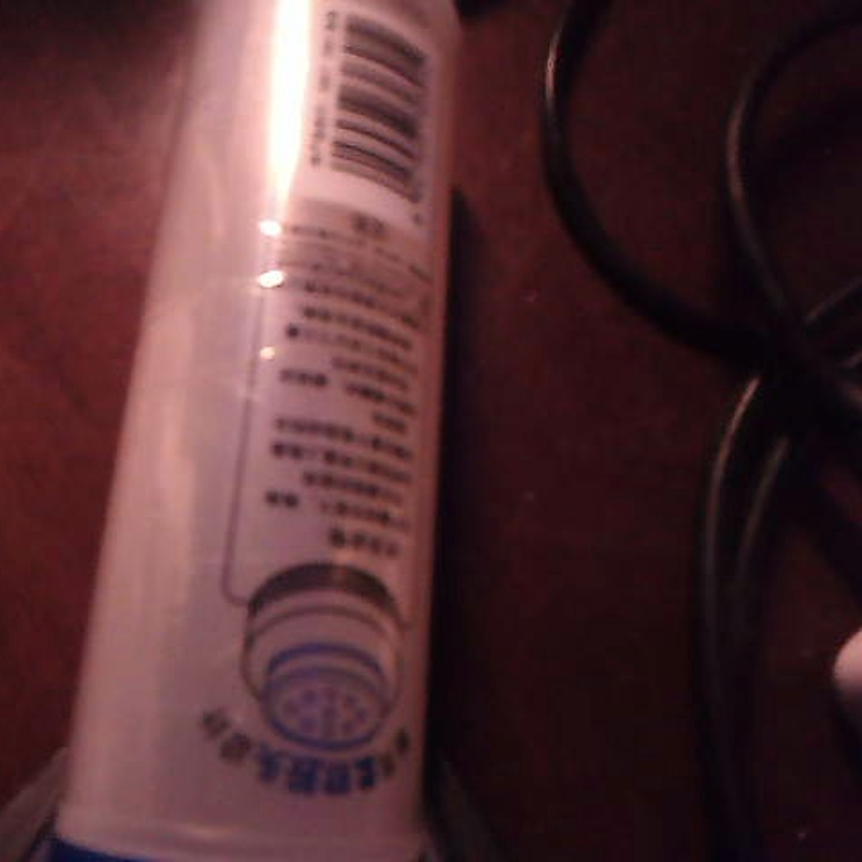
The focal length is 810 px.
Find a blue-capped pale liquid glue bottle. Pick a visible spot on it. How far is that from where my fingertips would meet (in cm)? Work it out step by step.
Where the fingertips would meet: pixel (251, 746), depth ~ 9.6 cm
Blue-capped pale liquid glue bottle: pixel (252, 710), depth ~ 7.6 cm
Ahead = object depth - fingertip depth = 7.6 - 9.6 = -2.0 cm
Right of the fingertips ~ 0.2 cm
Down from the fingertips ~ -1.1 cm
Distance = sqrt(ahead**2 + right**2 + down**2) = sqrt((-2.0)**2 + 0.2**2 + (-1.1)**2) = 2.3 cm
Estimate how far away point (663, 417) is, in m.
0.120
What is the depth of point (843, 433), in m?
0.110
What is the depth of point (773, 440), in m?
0.114
